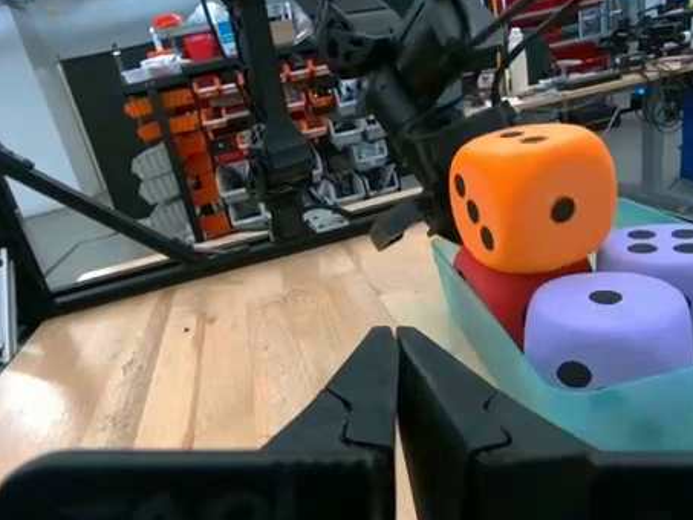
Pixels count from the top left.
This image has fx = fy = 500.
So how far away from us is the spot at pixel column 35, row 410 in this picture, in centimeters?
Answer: Approx. 45.2 centimeters
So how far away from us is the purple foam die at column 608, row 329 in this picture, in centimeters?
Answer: Approx. 24.4 centimeters
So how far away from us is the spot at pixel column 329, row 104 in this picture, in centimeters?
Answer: Approx. 216.8 centimeters
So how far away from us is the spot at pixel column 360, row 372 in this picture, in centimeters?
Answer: Approx. 8.1 centimeters
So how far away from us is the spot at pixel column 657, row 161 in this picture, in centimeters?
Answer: Approx. 271.2 centimeters
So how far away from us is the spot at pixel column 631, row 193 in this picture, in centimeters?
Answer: Approx. 278.5 centimeters
